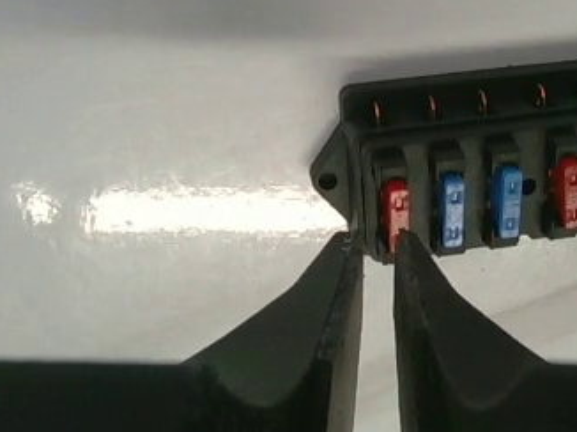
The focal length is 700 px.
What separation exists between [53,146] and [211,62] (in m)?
0.050

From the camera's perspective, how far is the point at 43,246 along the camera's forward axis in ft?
0.706

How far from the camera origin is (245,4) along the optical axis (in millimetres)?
185

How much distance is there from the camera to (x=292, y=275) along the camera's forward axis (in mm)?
225

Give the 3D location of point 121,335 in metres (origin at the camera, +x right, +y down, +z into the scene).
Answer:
(-0.052, 0.037, 0.231)

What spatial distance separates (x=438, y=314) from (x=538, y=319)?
0.164m

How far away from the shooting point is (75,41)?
187 mm

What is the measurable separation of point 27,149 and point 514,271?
6.14 inches

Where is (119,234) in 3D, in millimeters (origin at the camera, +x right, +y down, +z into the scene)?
(-49, 5, 214)

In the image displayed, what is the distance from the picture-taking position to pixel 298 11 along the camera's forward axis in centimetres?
18.6

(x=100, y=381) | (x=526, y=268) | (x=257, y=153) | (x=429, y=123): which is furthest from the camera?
(x=526, y=268)

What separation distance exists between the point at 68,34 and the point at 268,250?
0.278 feet

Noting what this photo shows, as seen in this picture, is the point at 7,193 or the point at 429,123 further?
the point at 7,193

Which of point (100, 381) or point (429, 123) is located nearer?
point (100, 381)

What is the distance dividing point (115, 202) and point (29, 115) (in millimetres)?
34

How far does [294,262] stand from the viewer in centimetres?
22.3

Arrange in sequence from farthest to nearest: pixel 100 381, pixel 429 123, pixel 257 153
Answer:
pixel 257 153
pixel 429 123
pixel 100 381

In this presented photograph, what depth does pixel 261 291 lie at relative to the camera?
8.93 inches

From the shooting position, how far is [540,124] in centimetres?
18.0

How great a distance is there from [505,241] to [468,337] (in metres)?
0.114

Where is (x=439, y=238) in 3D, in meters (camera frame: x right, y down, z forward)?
(0.042, 0.006, 0.192)

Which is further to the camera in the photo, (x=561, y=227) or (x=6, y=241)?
(x=6, y=241)

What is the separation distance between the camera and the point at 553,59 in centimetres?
19.6
